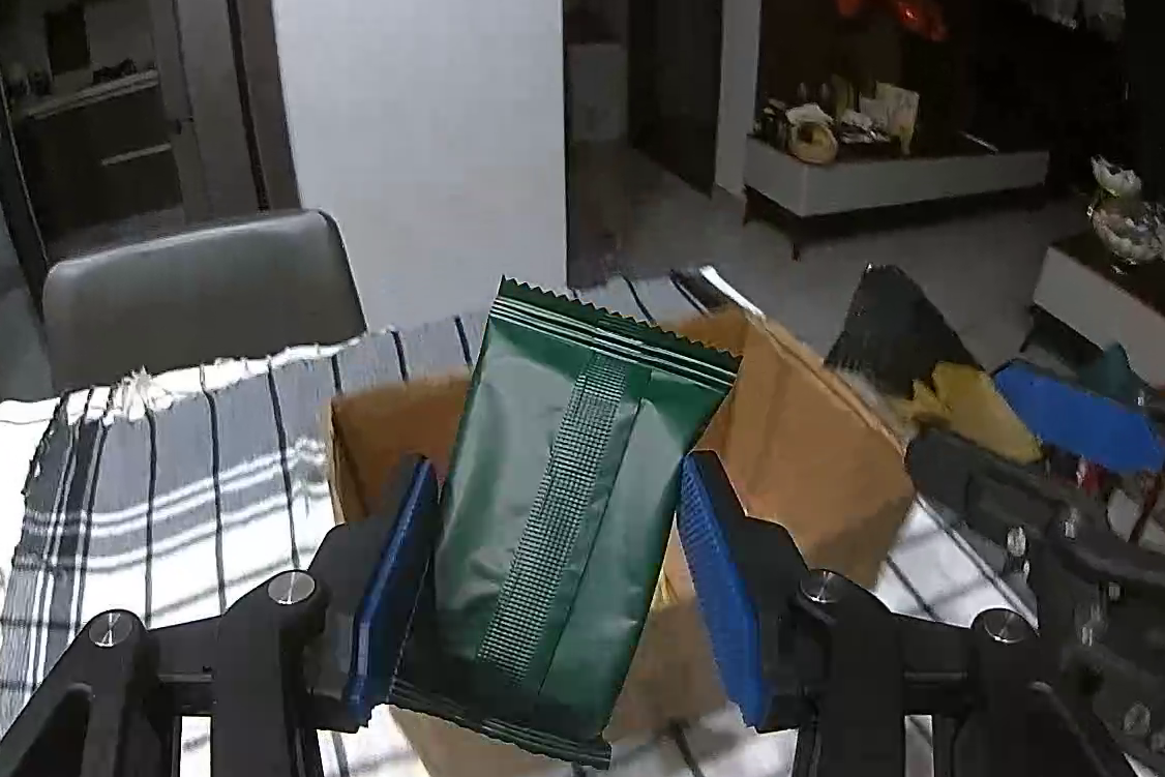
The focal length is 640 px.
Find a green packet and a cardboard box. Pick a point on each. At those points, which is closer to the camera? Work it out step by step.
Green packet: pixel (583, 417), depth ≈ 11.7 cm
Cardboard box: pixel (812, 464), depth ≈ 30.9 cm
Compare the depths: 11.7 < 30.9
Closer: green packet
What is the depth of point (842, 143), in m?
2.150
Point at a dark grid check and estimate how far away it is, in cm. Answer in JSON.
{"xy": [162, 515], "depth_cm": 39.1}
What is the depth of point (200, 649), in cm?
6.7
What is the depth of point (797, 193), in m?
2.199
